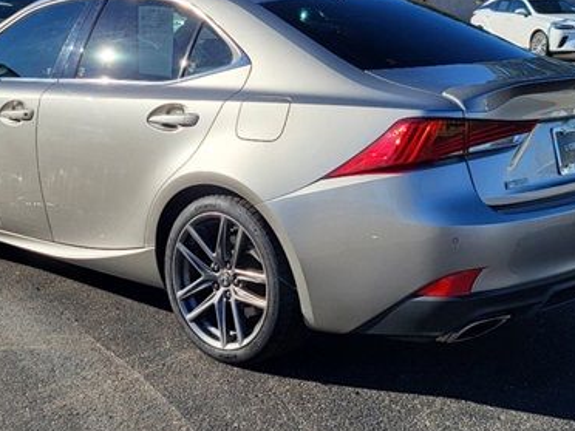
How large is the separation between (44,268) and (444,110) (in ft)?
9.23

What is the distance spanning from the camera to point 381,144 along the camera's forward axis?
341cm

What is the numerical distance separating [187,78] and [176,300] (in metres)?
0.97

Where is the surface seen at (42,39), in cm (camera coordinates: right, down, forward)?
(-129, -92, 488)

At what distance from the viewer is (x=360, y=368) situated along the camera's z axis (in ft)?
13.3

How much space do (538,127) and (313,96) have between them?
2.81ft

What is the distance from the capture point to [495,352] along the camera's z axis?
422 cm

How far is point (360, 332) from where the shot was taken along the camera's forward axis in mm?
3605

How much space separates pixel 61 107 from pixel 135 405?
1577mm

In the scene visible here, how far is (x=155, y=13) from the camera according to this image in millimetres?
4370

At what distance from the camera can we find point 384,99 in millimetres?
3489

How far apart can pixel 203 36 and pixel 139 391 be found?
1545 mm

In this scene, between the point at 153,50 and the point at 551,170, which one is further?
the point at 153,50

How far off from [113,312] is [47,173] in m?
0.75

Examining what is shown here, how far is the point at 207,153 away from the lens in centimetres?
384

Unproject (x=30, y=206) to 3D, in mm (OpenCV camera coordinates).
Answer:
(-1287, -45, 4689)

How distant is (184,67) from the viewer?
4.15m

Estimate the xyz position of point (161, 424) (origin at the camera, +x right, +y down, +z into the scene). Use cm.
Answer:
(-46, 76, 349)

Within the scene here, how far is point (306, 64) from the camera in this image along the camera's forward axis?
376 centimetres

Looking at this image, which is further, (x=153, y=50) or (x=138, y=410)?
(x=153, y=50)
